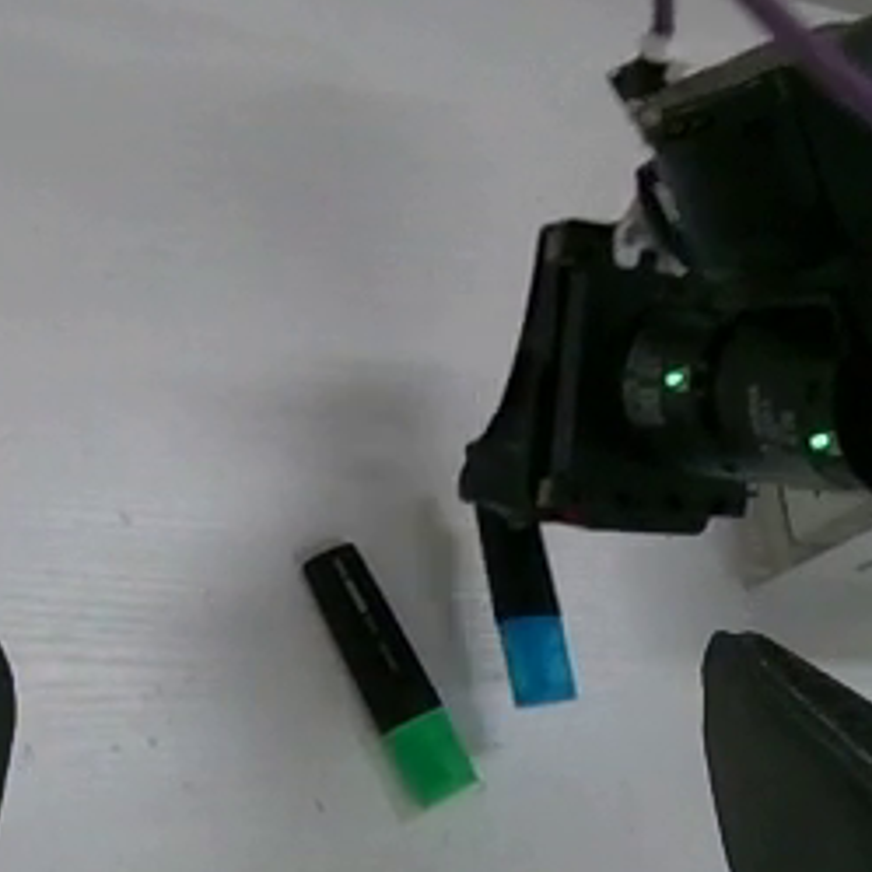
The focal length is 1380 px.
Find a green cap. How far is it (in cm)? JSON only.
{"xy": [432, 761], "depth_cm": 51.5}
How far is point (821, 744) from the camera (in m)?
0.107
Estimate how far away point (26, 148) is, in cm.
55.4
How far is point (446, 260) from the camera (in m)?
0.617
